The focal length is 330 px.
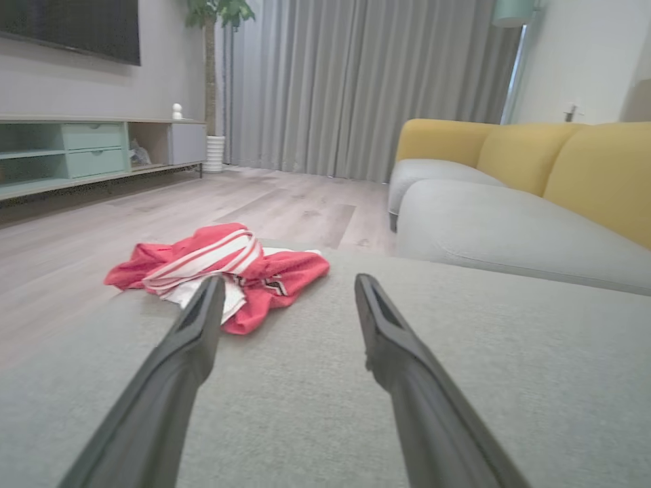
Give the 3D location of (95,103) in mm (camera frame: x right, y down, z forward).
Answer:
(-1578, -976, 2124)

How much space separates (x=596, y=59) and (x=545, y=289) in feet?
7.208

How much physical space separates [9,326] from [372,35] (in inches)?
147.65

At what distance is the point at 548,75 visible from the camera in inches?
100.72

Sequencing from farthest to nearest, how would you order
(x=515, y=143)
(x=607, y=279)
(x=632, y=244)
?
1. (x=515, y=143)
2. (x=632, y=244)
3. (x=607, y=279)

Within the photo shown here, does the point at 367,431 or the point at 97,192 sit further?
the point at 97,192

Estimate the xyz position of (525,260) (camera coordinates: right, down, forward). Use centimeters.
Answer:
(39.9, 3.4, 70.3)

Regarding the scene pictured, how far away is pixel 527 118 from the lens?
9.189 ft

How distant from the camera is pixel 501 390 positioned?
267mm

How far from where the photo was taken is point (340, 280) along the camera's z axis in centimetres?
41.8

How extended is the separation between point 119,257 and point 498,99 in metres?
3.638

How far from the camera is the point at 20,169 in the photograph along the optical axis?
1.639 meters

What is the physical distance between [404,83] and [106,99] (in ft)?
9.006

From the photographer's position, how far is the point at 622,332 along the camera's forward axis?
36.3 cm

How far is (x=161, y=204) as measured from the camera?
6.672ft

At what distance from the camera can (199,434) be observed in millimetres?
204

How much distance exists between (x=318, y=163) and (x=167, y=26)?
1935 mm

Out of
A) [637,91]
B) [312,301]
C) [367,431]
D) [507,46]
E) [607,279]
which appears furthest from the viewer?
[507,46]

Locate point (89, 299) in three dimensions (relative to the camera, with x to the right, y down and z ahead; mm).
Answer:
(-744, 176, 956)

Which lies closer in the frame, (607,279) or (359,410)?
(359,410)

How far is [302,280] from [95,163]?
2.028 metres

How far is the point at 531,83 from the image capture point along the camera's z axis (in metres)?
2.866

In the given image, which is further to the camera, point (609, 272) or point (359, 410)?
point (609, 272)
